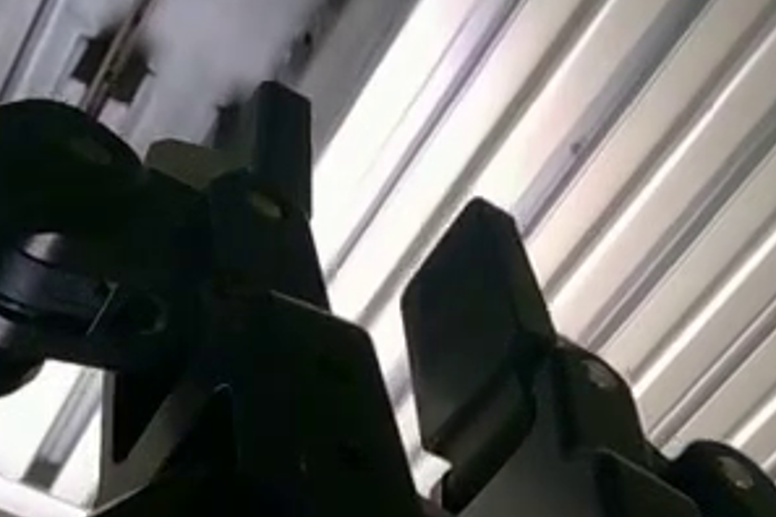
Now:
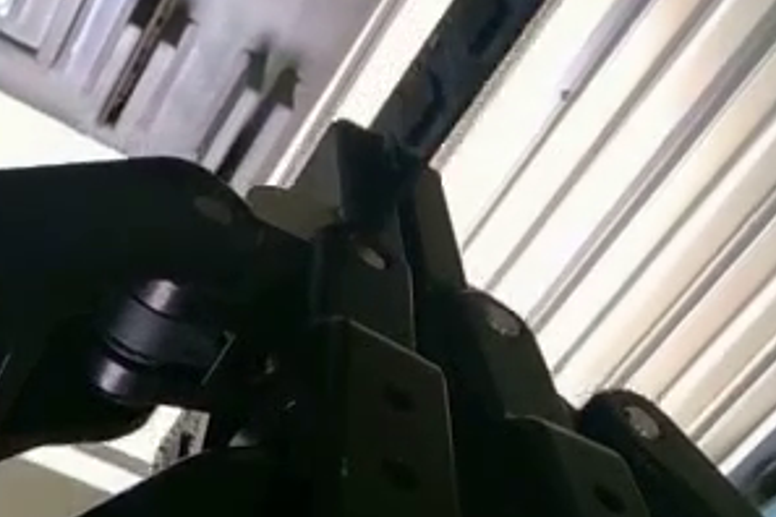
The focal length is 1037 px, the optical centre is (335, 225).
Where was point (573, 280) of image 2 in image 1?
hidden
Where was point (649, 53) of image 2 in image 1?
[679, 103]
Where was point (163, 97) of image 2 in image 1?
hidden
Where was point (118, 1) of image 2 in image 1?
[64, 49]
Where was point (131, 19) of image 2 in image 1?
[76, 71]
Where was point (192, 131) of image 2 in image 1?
hidden
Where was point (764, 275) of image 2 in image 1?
out of view
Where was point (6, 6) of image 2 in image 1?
out of view
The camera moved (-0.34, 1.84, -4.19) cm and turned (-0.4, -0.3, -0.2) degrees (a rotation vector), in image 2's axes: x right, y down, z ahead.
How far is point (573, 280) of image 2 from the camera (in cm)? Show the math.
Match in image 1: hidden, so can't triangulate
Estimated depth: about 34.6 cm
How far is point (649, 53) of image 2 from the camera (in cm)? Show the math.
Match in image 1: (679, 103)
Lens distortion: small
Without the rotation = (679, 103) rotated by (0.4, 0.3, 0.2) degrees = (686, 97)
Disparity in y = 97 - 53 = 44 px
Pixels from centre = 97 - 225 = -128 px
Depth = (focal length * move down - pixels from centre * move ahead) / disparity = (1037 * 1.84 - (-128) * (-4.19)) / 44 = (1908.08 - 536.32) / 44 = 1371.76 / 44 = 31.2 cm
